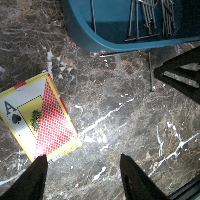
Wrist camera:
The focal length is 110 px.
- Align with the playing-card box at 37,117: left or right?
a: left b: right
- a
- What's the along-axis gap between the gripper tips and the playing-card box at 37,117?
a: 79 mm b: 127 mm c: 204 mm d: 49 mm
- d
